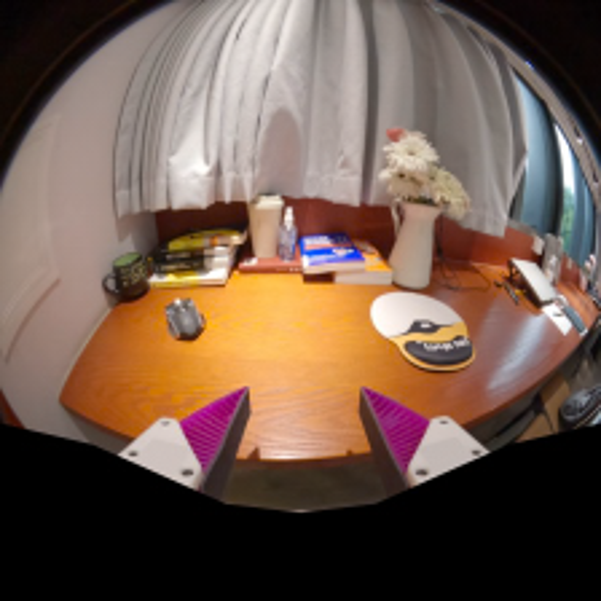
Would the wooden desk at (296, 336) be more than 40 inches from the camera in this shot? no
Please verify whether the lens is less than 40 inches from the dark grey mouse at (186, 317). yes
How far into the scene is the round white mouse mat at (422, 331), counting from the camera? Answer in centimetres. 41.1 centimetres
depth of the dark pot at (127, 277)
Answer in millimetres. 434 millimetres
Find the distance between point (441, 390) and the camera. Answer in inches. 11.8 inches
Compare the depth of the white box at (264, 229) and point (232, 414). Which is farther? the white box at (264, 229)
